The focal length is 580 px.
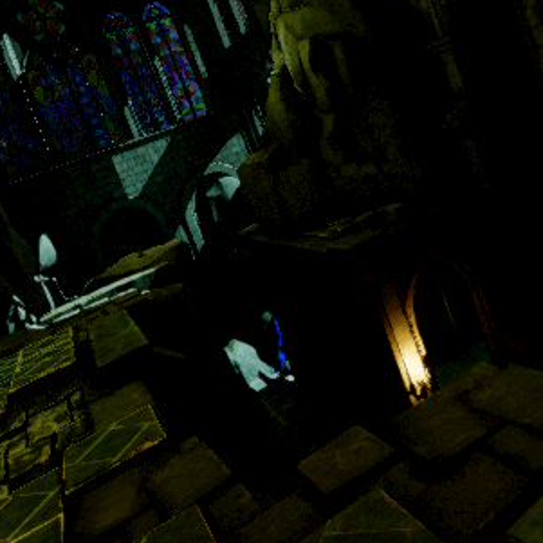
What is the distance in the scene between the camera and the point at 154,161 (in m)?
29.6

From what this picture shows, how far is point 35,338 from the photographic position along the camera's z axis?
1522cm

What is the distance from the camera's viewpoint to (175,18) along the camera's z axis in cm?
2909

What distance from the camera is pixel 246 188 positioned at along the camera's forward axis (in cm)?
1948

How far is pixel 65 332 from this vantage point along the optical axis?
1405 cm

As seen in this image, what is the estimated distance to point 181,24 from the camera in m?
29.2

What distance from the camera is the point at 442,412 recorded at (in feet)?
17.7

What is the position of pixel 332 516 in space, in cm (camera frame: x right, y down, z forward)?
(49, 179, 487)

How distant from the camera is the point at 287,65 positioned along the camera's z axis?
17.8 m

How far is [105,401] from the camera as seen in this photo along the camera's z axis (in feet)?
29.9
